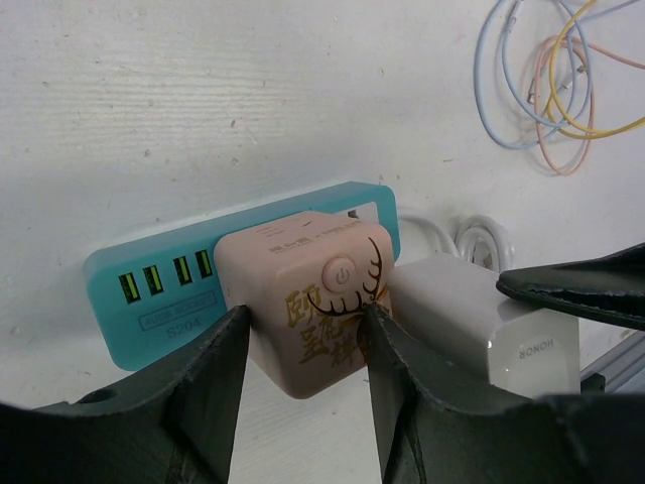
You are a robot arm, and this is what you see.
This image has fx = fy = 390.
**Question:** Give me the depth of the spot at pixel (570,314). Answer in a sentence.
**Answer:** The estimated depth of the spot at pixel (570,314) from the camera is 0.090 m.

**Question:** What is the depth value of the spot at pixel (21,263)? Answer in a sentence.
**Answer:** The spot at pixel (21,263) has a depth from the camera of 0.163 m.

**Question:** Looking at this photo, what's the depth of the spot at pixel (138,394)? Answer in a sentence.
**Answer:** Measured from the camera, the spot at pixel (138,394) is 0.073 m away.

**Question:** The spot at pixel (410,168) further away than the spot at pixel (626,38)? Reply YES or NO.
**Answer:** NO

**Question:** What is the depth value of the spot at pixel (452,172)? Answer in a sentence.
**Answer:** Relative to the camera, the spot at pixel (452,172) sits at a depth of 0.288 m.

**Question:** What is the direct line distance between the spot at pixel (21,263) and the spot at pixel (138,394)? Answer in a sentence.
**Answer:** The vector from the spot at pixel (21,263) to the spot at pixel (138,394) has a length of 0.131 m.

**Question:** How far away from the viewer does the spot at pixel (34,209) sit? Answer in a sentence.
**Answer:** From the lens, the spot at pixel (34,209) is about 0.162 m away.

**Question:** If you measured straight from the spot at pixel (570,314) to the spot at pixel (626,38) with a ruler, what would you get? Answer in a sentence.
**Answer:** The spot at pixel (570,314) and the spot at pixel (626,38) sit about 0.434 m from each other.

